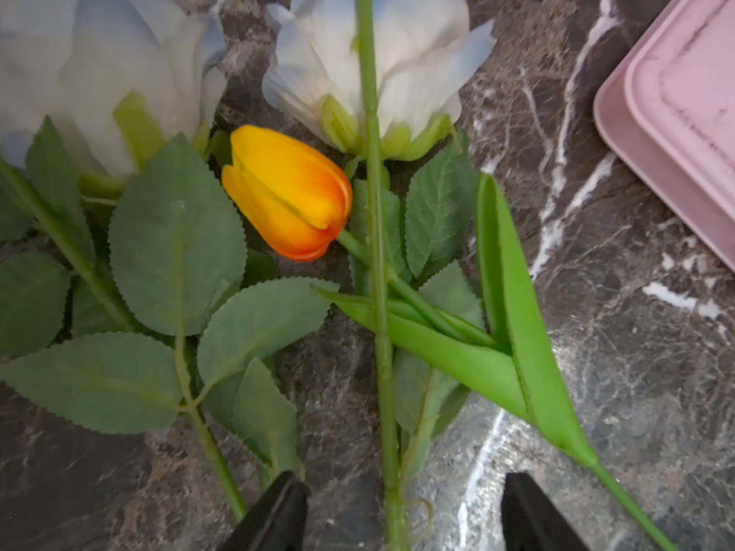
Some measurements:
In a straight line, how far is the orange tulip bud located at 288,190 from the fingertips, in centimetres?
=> About 8.6 cm.
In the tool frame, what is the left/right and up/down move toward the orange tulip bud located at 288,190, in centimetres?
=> 3.6 cm left; 5.9 cm up.
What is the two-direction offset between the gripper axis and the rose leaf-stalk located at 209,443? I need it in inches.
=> 2.7 in left; 0.8 in down.
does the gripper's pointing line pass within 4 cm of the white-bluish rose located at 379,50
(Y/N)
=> N.
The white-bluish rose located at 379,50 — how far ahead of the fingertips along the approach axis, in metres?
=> About 0.073 m.
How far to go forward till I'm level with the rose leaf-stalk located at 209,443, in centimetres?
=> About 3.2 cm.
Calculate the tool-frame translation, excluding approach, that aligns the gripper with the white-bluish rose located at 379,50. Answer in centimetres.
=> 0.8 cm left; 9.5 cm up.
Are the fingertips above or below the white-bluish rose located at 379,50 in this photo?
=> Below.
